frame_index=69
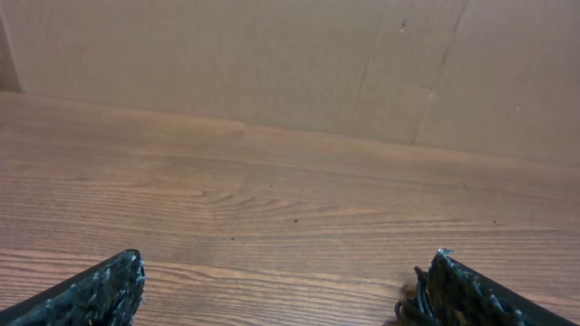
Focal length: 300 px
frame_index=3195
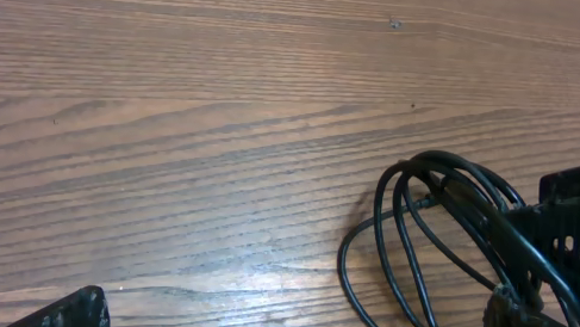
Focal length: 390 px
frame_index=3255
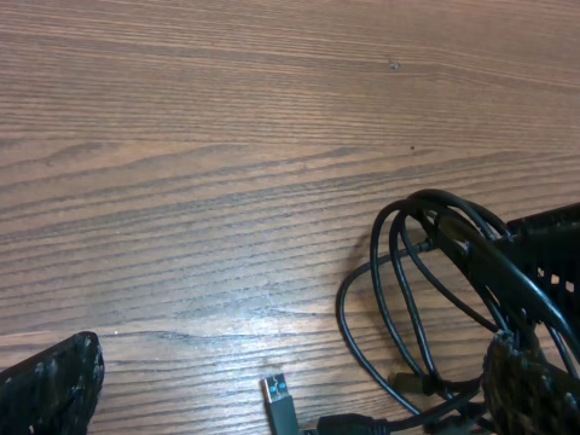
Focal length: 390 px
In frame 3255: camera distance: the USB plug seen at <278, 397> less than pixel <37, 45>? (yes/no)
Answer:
yes
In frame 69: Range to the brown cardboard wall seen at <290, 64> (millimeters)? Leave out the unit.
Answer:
561
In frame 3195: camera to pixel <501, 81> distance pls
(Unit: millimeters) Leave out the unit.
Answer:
371
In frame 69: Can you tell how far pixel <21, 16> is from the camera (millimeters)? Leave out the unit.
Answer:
515
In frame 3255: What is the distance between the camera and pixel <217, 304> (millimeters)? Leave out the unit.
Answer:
233
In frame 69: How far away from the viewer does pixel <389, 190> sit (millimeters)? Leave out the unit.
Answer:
463
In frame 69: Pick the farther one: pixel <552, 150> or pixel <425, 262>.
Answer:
pixel <552, 150>
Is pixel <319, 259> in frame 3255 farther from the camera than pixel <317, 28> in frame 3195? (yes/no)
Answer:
no
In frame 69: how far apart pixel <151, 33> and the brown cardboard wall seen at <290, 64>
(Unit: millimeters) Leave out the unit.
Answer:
257
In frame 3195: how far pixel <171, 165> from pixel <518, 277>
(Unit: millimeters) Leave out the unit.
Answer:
202
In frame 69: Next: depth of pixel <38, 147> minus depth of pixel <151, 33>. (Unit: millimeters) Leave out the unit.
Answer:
-107
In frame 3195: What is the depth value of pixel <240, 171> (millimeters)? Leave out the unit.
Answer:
261
